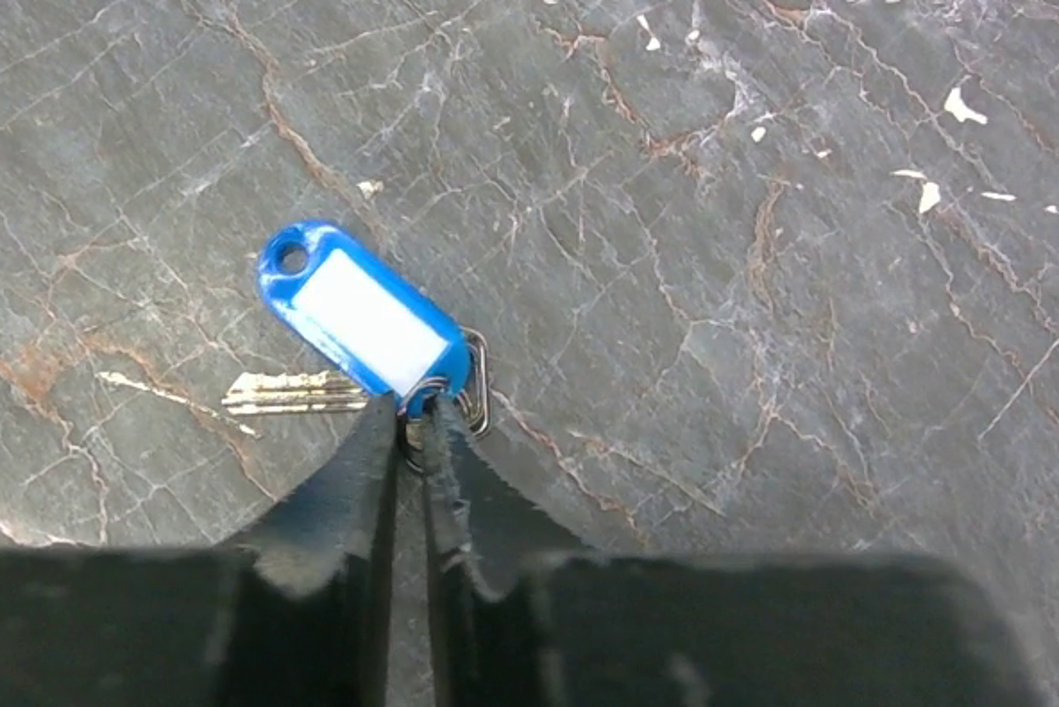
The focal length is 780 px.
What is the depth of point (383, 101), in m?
0.17
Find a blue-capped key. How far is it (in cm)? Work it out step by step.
Position in the image: (365, 317)
Opposite edges: (270, 239), (457, 395)
Span in the image = √((457 − 270)² + (395 − 239)²) = 244 px
True span ≈ 4.9 cm
Distance from the camera = focal length × true span / span in the image = 780 × 4.9 / 244 = 15.7 cm
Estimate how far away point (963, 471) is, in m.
0.16
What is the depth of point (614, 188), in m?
0.17
